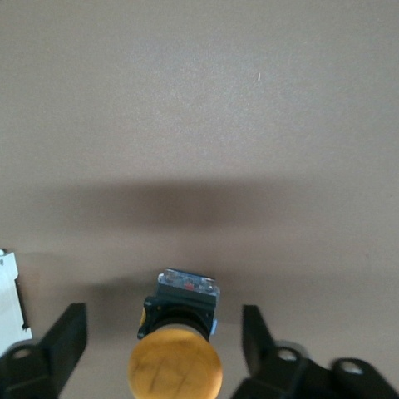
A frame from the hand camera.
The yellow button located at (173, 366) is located 3.8 centimeters from the end effector's fingertips.
